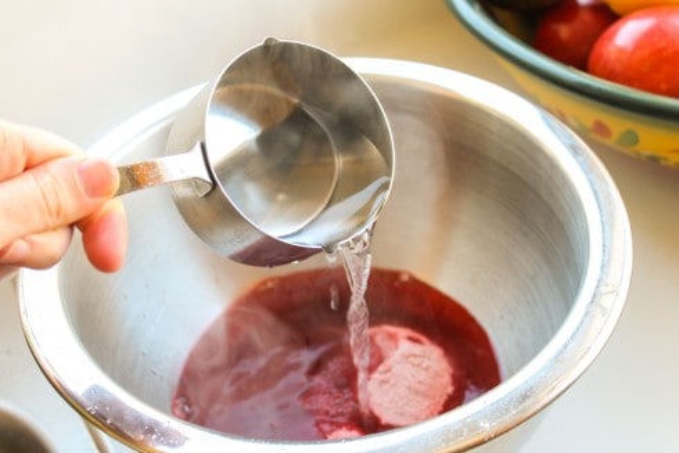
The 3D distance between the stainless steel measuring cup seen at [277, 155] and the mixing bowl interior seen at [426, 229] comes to 10.3 centimeters.
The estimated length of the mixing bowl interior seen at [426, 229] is 23.8 centimeters.
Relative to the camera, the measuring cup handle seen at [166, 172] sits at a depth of 48.6 centimeters.
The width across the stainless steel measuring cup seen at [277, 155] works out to 9.1 centimeters.
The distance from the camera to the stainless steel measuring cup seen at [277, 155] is 56.1 centimeters.
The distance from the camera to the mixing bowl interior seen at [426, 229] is 63.0 centimeters.
